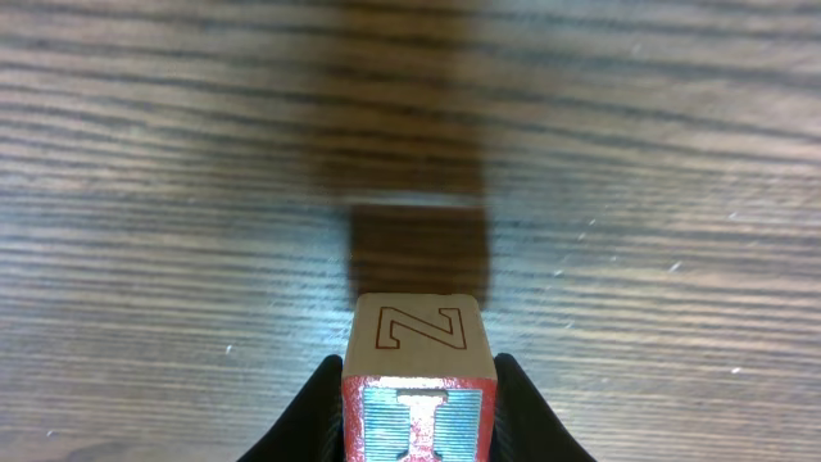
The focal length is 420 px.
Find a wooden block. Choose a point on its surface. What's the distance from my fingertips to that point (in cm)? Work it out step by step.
Where the fingertips would meet: at (408, 379), depth ~ 9.5 cm
Wooden block: at (417, 371), depth ~ 7.8 cm
Ahead = object depth - fingertip depth = 7.8 - 9.5 = -1.7 cm
Right of the fingertips ~ 0.2 cm
Down from the fingertips ~ -0.8 cm
Distance = sqrt(ahead**2 + right**2 + down**2) = sqrt((-1.7)**2 + 0.2**2 + (-0.8)**2) = 1.9 cm
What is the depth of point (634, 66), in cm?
7.8
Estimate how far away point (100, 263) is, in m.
0.101
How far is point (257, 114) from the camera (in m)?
0.083
